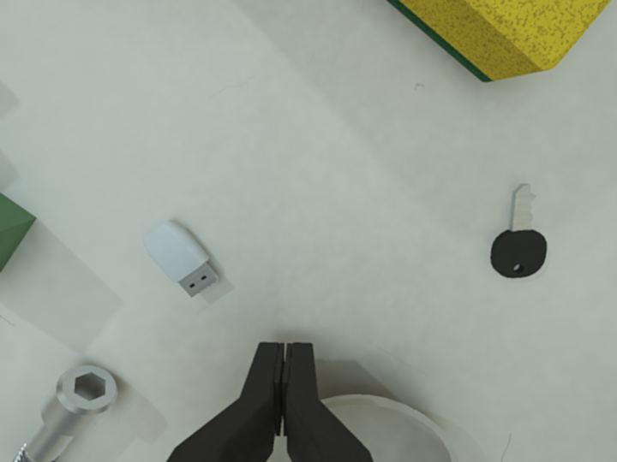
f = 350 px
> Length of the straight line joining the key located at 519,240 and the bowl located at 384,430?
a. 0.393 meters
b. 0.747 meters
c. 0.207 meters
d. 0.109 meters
d
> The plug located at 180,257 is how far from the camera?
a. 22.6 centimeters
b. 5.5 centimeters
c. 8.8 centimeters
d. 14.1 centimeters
d
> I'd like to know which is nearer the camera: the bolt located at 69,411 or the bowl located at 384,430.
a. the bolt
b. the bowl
a
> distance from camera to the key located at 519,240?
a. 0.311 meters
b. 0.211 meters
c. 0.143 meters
c
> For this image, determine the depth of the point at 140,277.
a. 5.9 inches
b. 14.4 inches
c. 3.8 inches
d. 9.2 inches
a
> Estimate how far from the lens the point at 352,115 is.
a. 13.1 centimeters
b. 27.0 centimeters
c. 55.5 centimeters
a
